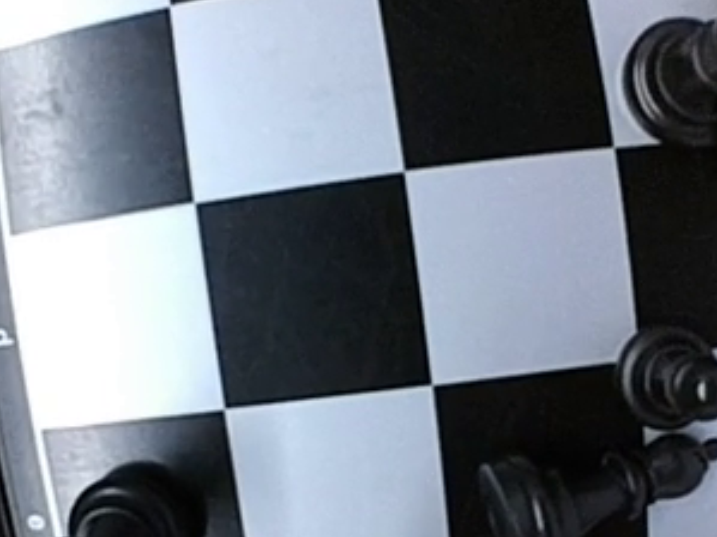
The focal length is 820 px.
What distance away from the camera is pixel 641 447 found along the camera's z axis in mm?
117

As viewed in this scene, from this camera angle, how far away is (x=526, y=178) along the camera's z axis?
0.386 ft

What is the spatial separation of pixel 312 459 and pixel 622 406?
0.156 ft

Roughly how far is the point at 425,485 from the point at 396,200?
43 mm

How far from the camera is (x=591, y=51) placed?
0.117 m

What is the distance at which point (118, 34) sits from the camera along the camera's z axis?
121 mm

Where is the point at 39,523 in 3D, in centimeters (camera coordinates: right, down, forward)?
(-5.3, 4.2, 12.4)

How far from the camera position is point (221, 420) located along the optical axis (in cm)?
12.1

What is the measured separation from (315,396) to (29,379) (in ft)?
0.153

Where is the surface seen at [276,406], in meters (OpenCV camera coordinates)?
(-0.012, 0.021, 0.120)

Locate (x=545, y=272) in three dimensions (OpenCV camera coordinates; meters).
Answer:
(0.027, 0.000, 0.118)

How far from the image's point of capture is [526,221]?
118 millimetres

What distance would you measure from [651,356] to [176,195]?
0.073 meters

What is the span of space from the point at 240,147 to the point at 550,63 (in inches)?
1.88

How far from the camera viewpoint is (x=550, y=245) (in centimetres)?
11.7

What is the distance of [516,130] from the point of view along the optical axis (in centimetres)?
11.8

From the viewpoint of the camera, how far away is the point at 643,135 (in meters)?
0.116
